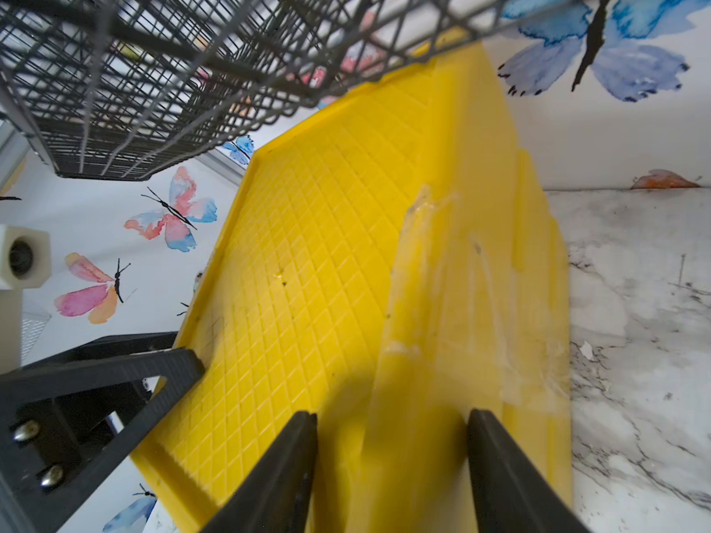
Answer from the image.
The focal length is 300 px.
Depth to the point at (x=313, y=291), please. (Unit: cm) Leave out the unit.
12.7
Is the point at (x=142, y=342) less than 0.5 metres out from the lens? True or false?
True.
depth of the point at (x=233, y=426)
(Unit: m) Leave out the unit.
0.131
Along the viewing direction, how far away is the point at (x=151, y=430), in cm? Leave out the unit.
17.3
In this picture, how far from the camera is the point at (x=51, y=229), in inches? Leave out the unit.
20.7
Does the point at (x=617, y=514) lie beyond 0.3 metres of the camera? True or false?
False.
